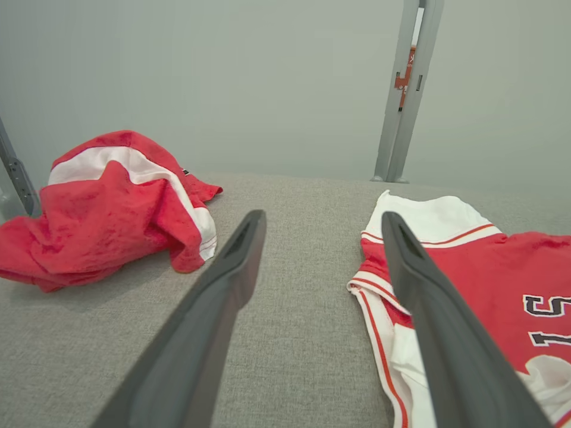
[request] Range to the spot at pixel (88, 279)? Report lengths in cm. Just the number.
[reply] 24.8
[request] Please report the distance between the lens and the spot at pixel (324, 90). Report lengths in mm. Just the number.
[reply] 665
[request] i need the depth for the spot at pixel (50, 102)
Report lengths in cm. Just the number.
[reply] 74.0
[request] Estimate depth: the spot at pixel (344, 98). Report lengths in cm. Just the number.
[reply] 67.1
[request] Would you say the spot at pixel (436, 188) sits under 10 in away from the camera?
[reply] No
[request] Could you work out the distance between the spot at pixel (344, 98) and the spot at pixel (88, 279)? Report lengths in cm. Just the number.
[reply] 61.3
